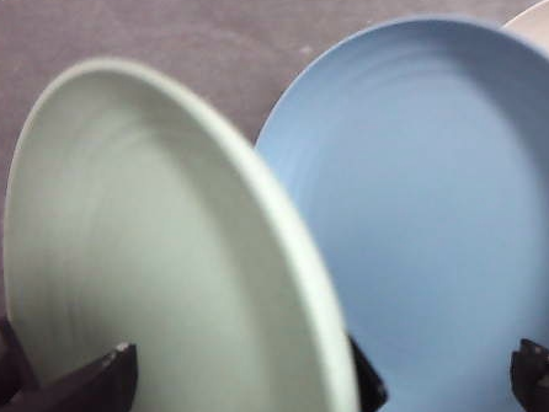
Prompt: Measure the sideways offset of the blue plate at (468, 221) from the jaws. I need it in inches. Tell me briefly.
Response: Something like 2.6 in to the right.

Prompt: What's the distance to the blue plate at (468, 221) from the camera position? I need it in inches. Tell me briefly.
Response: The depth is 10.4 in.

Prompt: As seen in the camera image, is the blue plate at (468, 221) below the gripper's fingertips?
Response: No.

